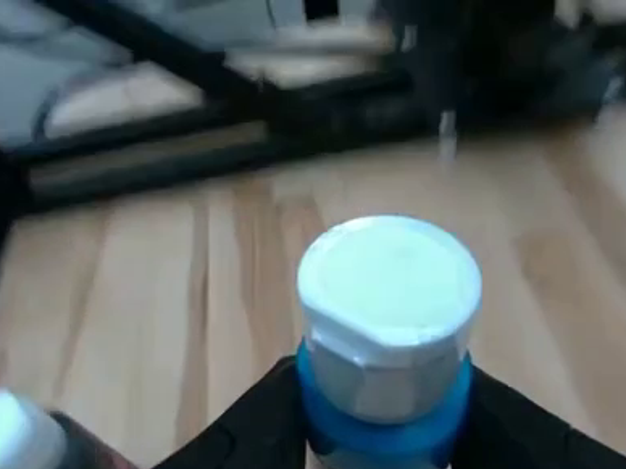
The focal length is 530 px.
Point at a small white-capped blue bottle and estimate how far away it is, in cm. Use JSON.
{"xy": [389, 276], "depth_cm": 8.1}
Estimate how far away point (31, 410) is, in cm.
17.0
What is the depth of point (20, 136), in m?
0.424
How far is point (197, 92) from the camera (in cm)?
31.5
